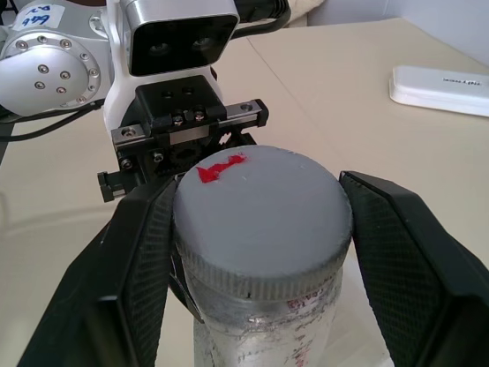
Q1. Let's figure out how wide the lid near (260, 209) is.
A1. 1.8 inches

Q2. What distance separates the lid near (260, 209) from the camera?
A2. 3.6 inches

